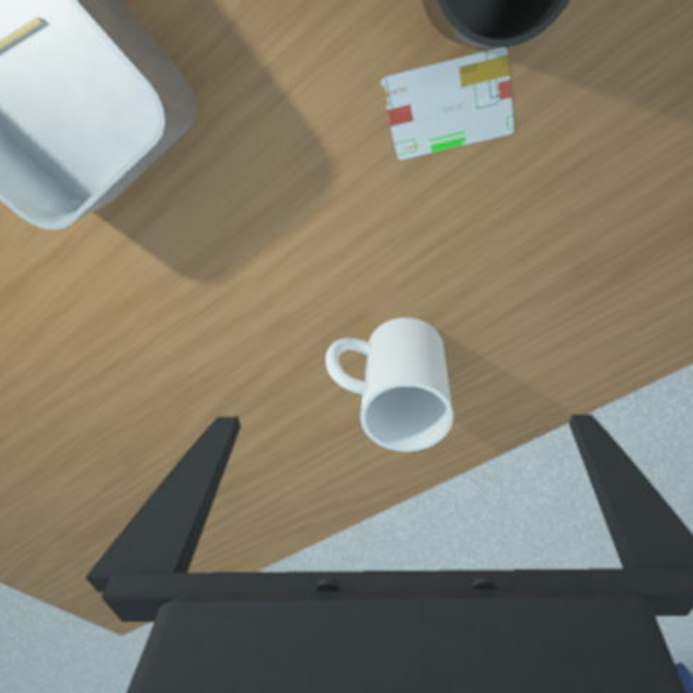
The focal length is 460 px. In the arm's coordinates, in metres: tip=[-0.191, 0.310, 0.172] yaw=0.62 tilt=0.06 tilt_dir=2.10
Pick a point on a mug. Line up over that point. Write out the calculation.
Mug: pixel (397, 365)
Going straight down, the gripper lands at: (403, 200)
Error right in the picture ≈ -0.006 m
Error up in the picture ≈ -0.106 m
Picture right, in the arm's axes = (cos(yaw), sin(yaw)) = (cos(0.62), sin(0.62)) = (0.814, 0.581)
Picture up, in the arm's axes = (-sin(yaw), cos(yaw)) = (-0.581, 0.814)
Move = error right · picture right + error up · picture up = -0.006 · (0.814, 0.581) + (-0.106) · (-0.581, 0.814) = (0.057, -0.090) m
Goal = tip + move = (-0.191, 0.310) + (0.057, -0.090) = (-0.134, 0.220) m
Distance to move = √(0.057² + (-0.090)²) = 0.107 m
Lined up already (within 0.02 m)? 0.107 ≥ 0.02, so no
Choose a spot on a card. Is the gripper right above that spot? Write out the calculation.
Card: pixel (449, 103)
Going straight down, the gripper lands at: (403, 200)
Error right in the picture ≈ 0.032 m
Error up in the picture ≈ 0.068 m
Picture right, in the arm's axes = (cos(yaw), sin(yaw)) = (cos(0.62), sin(0.62)) = (0.814, 0.581)
Picture up, in the arm's axes = (-sin(yaw), cos(yaw)) = (-0.581, 0.814)
Move = error right · picture right + error up · picture up = 0.032 · (0.814, 0.581) + 0.068 · (-0.581, 0.814) = (-0.013, 0.074) m
Goal = tip + move = (-0.191, 0.310) + (-0.013, 0.074) = (-0.204, 0.384) m
Distance to move = √((-0.013)² + 0.074²) = 0.075 m
Lined up (within 0.02 m)? 0.075 ≥ 0.02, so no
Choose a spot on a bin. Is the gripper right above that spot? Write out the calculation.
Bin: pixel (59, 103)
Going straight down, the gripper lands at: (403, 200)
Error right in the picture ≈ -0.236 m
Error up in the picture ≈ 0.067 m
Picture right, in the arm's axes = (cos(yaw), sin(yaw)) = (cos(0.62), sin(0.62)) = (0.814, 0.581)
Picture up, in the arm's axes = (-sin(yaw), cos(yaw)) = (-0.581, 0.814)
Move = error right · picture right + error up · picture up = -0.236 · (0.814, 0.581) + 0.067 · (-0.581, 0.814) = (-0.231, -0.083) m
Goal = tip + move = (-0.191, 0.310) + (-0.231, -0.083) = (-0.422, 0.227) m
Distance to move = √((-0.231)² + (-0.083)²) = 0.245 m
Lined up (within 0.02 m)? 0.245 ≥ 0.02, so no
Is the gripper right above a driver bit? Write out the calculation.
Driver bit: pixel (6, 41)
Going straight down, the gripper lands at: (403, 200)
Error right in the picture ≈ -0.252 m
Error up in the picture ≈ 0.103 m
Picture right, in the arm's axes = (cos(yaw), sin(yaw)) = (cos(0.62), sin(0.62)) = (0.814, 0.581)
Picture up, in the arm's axes = (-sin(yaw), cos(yaw)) = (-0.581, 0.814)
Move = error right · picture right + error up · picture up = -0.252 · (0.814, 0.581) + 0.103 · (-0.581, 0.814) = (-0.265, -0.063) m
Goal = tip + move = (-0.191, 0.310) + (-0.265, -0.063) = (-0.456, 0.247) m
Distance to move = √((-0.265)² + (-0.063)²) = 0.272 m
Lined up (within 0.02 m)? 0.272 ≥ 0.02, so no
